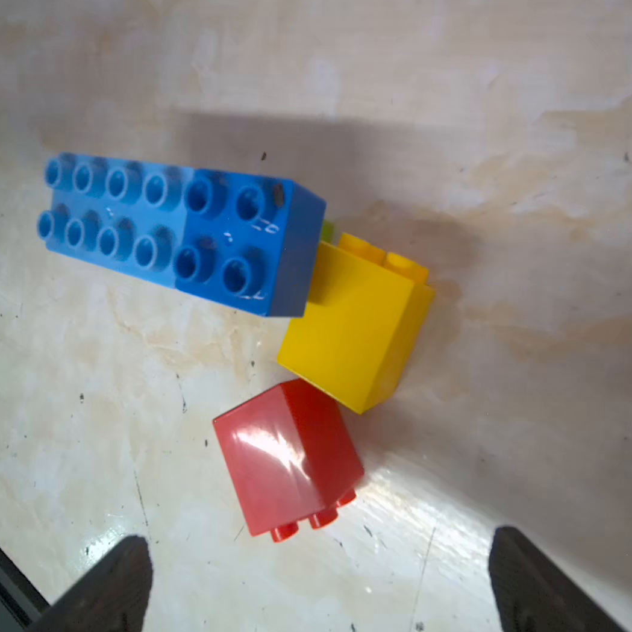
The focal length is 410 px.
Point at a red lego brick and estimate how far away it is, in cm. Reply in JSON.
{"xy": [284, 440], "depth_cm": 12.9}
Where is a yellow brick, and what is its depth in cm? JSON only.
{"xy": [349, 343], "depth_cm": 11.9}
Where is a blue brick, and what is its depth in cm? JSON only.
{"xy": [216, 235], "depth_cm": 10.7}
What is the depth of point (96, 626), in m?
0.075
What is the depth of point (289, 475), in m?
0.128
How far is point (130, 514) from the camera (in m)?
0.206
